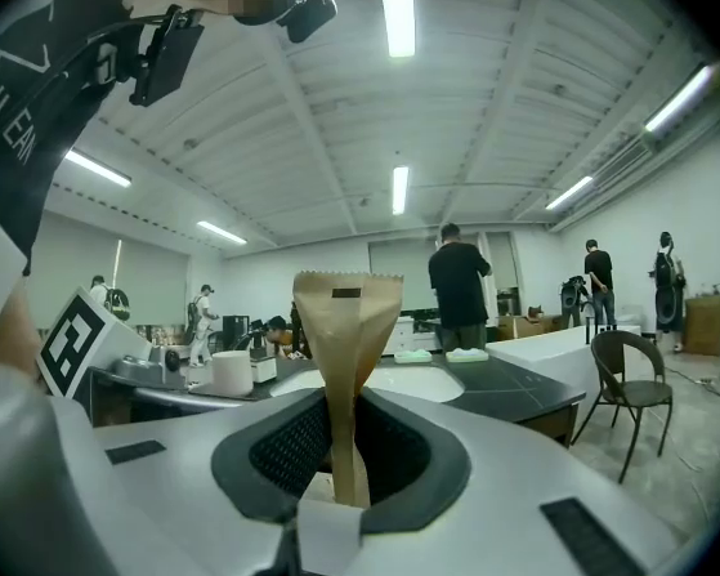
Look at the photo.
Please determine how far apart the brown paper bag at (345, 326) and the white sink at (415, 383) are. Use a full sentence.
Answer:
Taking depth into account, the brown paper bag at (345, 326) and the white sink at (415, 383) are 43.0 cm apart.
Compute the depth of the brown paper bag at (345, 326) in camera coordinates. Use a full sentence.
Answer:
The distance from the camera to the brown paper bag at (345, 326) is 8.6 cm.
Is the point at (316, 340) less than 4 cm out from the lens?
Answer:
no
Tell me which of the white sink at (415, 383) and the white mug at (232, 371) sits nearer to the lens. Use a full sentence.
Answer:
In the comparison between the white sink at (415, 383) and the white mug at (232, 371), the closer to the camera is the white mug.
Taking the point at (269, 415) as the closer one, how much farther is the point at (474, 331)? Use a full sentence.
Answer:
From the viewpoint, the point at (474, 331) is farther than the point at (269, 415) by approximately 134.4 cm.
